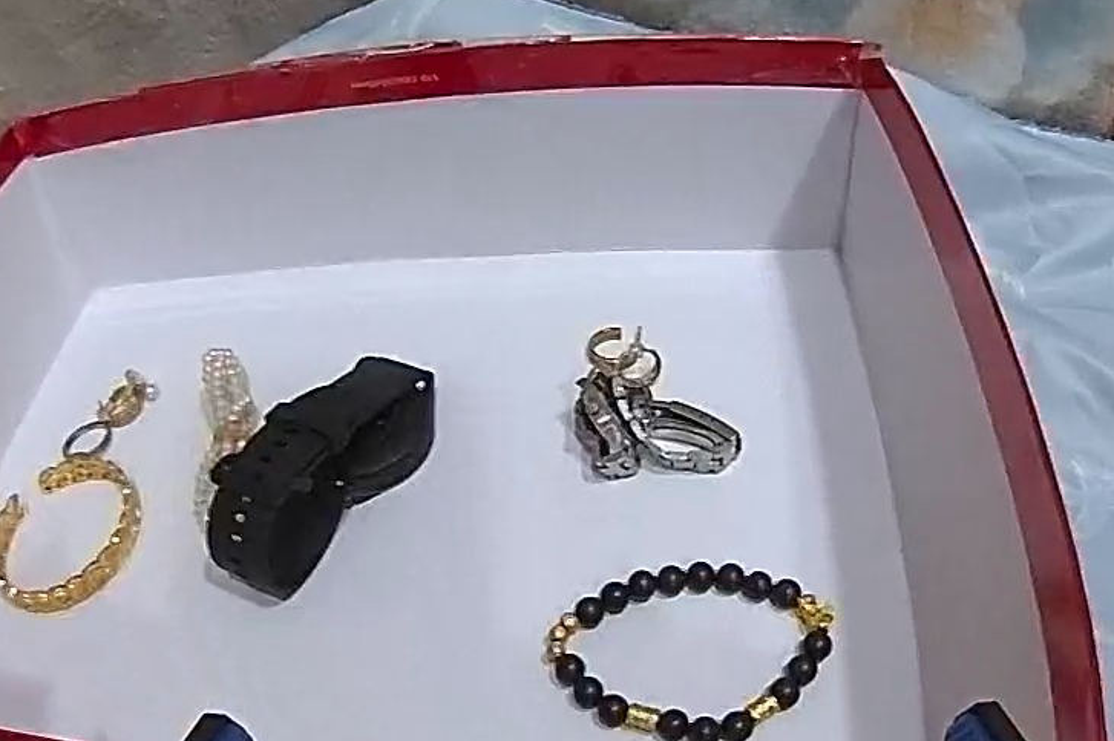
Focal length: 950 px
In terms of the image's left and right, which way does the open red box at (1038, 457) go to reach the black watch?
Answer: Left
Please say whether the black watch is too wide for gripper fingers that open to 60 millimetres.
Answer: No
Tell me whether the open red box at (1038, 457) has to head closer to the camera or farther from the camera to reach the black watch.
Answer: Farther
